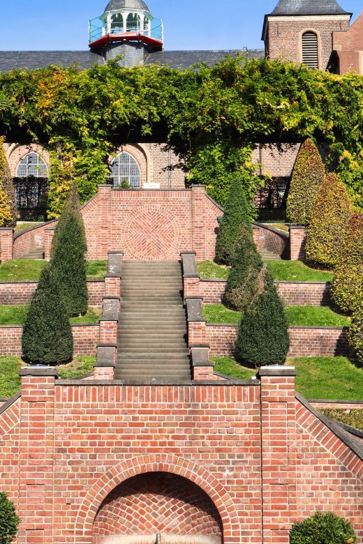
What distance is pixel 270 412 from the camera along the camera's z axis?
1334 cm

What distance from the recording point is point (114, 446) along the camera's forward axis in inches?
526

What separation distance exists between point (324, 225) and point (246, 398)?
55.7 ft

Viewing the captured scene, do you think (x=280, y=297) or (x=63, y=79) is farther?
(x=63, y=79)

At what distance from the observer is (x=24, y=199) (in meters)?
44.2

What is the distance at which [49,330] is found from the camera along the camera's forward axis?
23394 millimetres

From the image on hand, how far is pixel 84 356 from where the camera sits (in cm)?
2421

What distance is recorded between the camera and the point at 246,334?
23.7 meters

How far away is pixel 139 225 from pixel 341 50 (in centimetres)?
1300

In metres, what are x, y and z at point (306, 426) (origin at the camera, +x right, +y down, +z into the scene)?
(1.67, 2.06, 13.35)

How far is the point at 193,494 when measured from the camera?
13713 millimetres

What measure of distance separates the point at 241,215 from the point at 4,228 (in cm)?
738

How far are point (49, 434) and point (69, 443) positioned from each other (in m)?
0.29

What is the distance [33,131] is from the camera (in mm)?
35691

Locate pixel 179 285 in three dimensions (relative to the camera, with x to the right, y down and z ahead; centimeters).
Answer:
(-6, 35, 2572)

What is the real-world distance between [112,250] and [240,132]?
808cm

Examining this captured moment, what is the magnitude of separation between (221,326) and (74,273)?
444cm

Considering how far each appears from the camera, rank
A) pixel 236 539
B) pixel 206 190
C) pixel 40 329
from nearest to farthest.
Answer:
pixel 236 539 → pixel 40 329 → pixel 206 190

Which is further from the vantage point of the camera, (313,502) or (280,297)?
(280,297)

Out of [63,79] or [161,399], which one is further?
[63,79]

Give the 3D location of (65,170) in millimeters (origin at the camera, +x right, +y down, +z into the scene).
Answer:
(-4057, -3568, 34720)

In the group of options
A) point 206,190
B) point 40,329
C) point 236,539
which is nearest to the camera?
point 236,539

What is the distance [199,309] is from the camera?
75.2 ft
